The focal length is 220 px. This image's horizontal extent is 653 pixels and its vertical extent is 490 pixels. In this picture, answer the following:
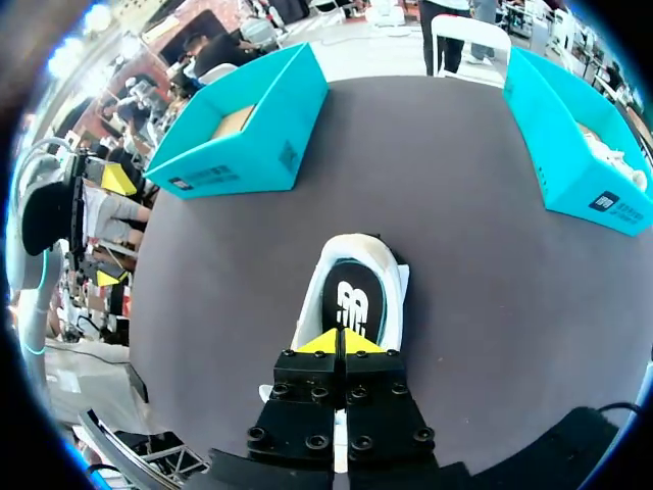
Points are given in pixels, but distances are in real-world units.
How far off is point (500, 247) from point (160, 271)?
2.266 feet

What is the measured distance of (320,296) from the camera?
0.637 ft

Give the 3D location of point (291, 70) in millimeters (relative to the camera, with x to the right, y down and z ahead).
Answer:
(-83, -296, 254)

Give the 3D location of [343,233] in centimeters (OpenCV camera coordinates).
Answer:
(0.2, -2.4, 29.0)

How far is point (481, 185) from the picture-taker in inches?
9.92

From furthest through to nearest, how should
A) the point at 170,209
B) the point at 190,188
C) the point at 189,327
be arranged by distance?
1. the point at 170,209
2. the point at 190,188
3. the point at 189,327

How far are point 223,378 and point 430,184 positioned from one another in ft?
1.475

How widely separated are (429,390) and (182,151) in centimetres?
70.7

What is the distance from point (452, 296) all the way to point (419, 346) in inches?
2.81

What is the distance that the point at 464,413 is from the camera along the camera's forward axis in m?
0.181

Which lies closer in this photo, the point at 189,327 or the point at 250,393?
the point at 250,393

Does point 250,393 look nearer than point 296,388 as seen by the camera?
No

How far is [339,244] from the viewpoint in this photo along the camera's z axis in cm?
16.0

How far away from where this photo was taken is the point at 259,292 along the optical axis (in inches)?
11.83

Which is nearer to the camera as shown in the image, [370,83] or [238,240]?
[238,240]

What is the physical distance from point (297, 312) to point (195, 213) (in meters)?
0.344

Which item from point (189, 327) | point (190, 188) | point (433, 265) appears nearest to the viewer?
point (433, 265)

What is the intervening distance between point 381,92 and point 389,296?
41.1 centimetres

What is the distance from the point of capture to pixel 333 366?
72 millimetres

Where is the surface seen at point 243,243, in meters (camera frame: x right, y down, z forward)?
(-0.165, -0.013, 0.334)

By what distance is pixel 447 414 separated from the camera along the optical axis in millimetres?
188

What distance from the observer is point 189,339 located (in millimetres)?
320

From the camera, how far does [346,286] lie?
0.611 ft
